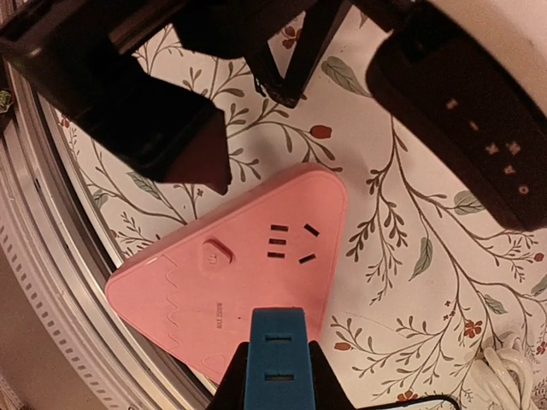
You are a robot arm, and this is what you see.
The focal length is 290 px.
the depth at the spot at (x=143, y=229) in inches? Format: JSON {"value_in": 7.0}
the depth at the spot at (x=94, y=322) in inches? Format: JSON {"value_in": 8.1}
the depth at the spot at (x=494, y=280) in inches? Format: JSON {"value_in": 5.7}
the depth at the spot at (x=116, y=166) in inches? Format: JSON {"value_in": 6.8}
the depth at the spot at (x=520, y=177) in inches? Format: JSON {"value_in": 1.3}
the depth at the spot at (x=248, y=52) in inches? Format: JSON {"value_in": 2.2}
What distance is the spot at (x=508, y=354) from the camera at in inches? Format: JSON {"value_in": 5.0}
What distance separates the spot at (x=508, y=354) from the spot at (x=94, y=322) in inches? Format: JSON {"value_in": 12.5}
